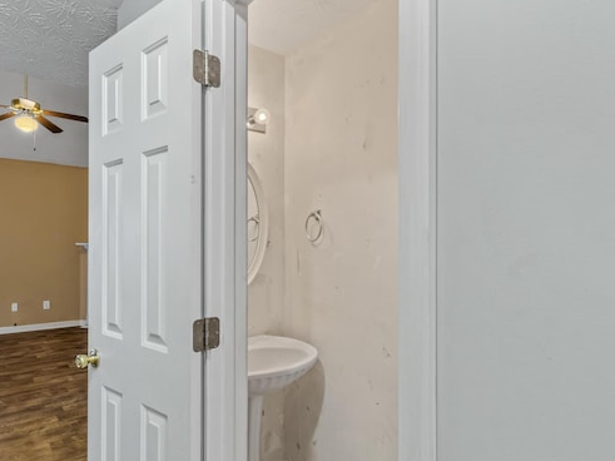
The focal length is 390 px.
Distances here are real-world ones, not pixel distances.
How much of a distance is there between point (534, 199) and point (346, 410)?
176 centimetres

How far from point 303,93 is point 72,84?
1516mm

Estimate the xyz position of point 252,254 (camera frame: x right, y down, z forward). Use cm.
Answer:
(-32, 14, 223)

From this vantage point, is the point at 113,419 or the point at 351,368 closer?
the point at 113,419

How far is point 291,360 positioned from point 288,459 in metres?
0.67

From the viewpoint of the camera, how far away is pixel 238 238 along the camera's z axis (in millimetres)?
1207

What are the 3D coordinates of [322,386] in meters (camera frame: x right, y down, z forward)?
(0.07, 0.84, 2.14)

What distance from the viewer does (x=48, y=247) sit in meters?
5.88

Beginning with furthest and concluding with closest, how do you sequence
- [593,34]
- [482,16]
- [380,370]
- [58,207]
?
[58,207]
[380,370]
[482,16]
[593,34]

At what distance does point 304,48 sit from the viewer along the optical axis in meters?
2.23

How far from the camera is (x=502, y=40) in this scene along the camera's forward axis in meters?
0.56

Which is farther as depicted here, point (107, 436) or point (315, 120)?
point (315, 120)

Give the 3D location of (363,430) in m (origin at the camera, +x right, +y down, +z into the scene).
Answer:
(0.26, 0.96, 1.92)

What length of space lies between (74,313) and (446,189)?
691 centimetres

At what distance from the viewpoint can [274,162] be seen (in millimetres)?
2318

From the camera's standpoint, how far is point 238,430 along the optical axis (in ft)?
3.87

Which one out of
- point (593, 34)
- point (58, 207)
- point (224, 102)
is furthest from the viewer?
point (58, 207)

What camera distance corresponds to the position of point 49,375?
387 cm

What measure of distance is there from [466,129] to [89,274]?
1383mm

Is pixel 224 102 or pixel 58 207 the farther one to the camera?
pixel 58 207

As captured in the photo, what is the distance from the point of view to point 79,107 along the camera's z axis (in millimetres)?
5215

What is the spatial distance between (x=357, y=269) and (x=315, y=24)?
1.27m

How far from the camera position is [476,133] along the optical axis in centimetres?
58
